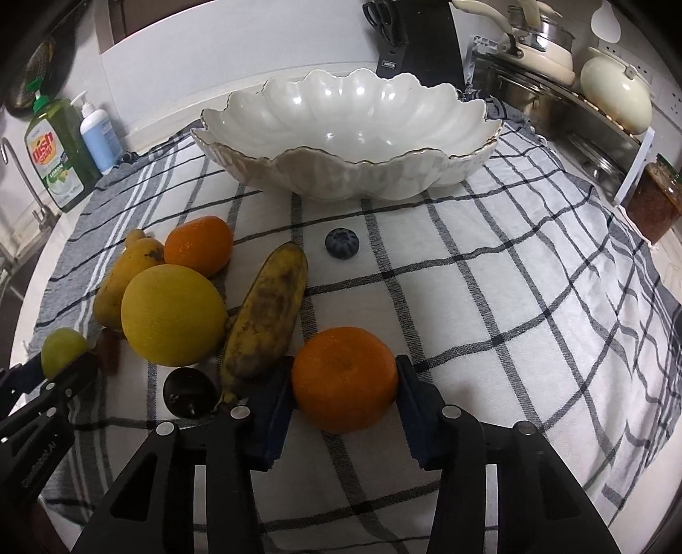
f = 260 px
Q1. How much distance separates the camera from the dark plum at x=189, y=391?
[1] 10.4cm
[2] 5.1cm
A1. [1]

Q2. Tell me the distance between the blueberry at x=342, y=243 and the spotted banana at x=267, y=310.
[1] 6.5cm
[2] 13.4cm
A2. [1]

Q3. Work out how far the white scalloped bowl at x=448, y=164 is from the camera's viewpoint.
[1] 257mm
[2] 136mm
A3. [2]

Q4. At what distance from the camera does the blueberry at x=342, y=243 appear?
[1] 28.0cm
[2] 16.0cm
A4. [2]

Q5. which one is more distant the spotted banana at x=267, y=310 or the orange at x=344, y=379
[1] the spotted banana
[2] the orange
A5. [1]

